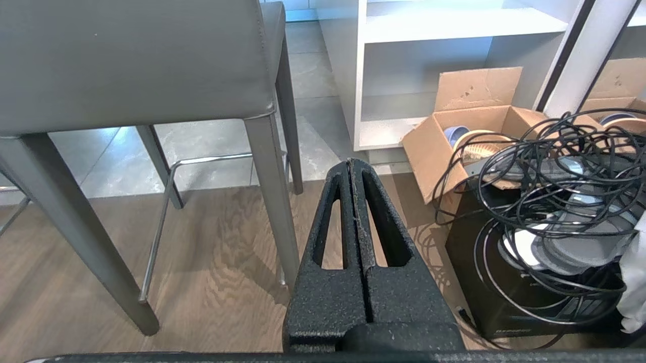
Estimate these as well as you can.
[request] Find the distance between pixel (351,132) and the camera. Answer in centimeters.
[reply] 105.6 cm.
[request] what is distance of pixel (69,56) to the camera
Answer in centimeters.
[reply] 34.2 cm.
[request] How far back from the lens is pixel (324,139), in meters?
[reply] 1.260 m.
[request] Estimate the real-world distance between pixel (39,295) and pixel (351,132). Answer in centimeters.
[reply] 95.5 cm.
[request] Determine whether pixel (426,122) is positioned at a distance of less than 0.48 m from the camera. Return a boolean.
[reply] False
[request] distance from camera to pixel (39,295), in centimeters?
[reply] 81.1 cm.
